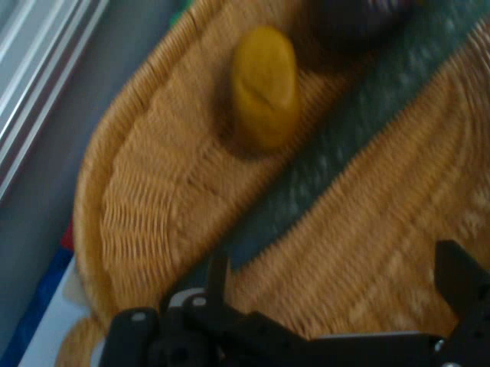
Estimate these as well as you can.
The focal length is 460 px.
What's the minimum gripper opening that fits around the yellow vegetable seen at (264, 85)? Reply in plain English.
=> I'd say 1.9in.
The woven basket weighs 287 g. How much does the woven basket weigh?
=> The woven basket weighs 287 g.
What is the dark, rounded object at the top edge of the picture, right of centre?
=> A dark purple object, possibly an eggplant
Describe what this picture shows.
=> A blurry view from above of a woven basket holding a yellow object, a dark rounded object and a long dark green strip-like object, with black gripper parts at the bottom.
What size is the yellow vegetable seen at (264, 85) along its longest edge? Reply in plain English.
=> About 3.6in, I think.
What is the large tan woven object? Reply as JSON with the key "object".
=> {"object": "wicker basket"}
